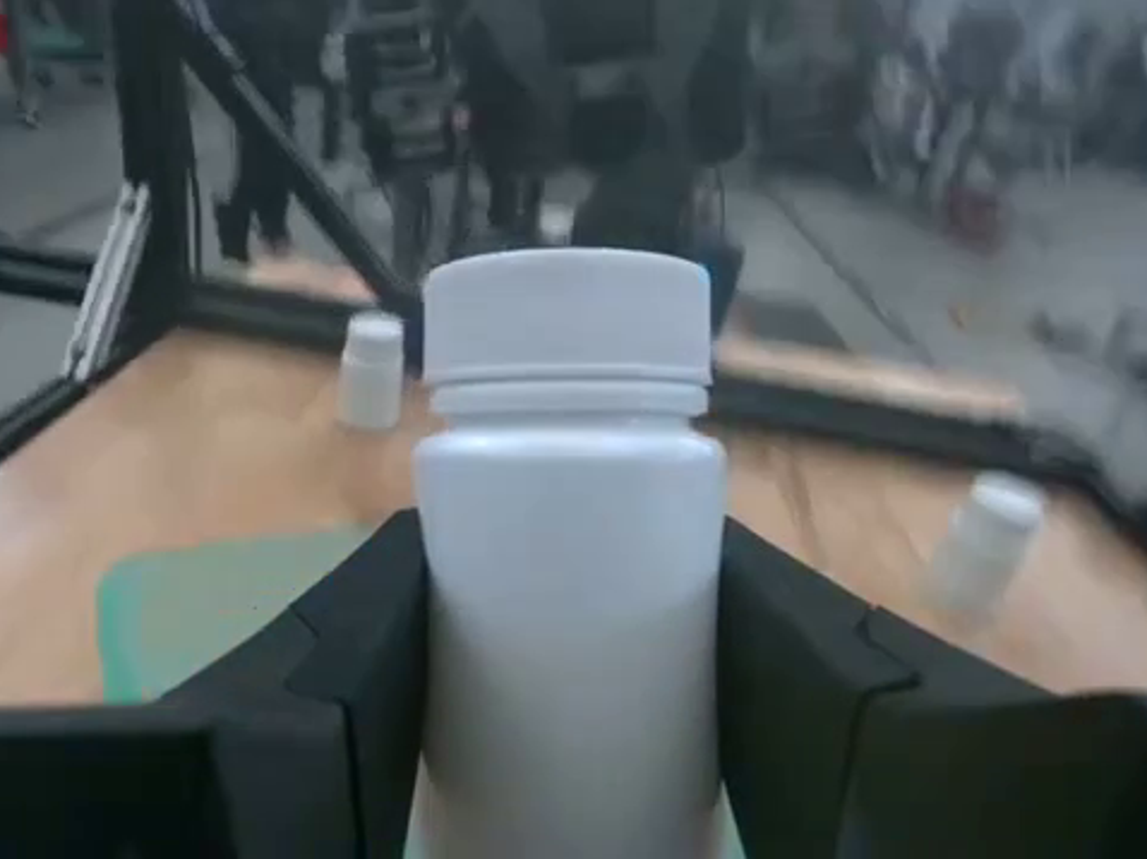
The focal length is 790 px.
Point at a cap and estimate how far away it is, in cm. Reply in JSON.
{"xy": [538, 315], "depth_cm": 8.5}
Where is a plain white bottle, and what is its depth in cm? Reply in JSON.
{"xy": [569, 473], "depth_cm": 8.1}
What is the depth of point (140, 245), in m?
0.576
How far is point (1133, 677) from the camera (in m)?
0.417
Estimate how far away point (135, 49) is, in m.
0.524
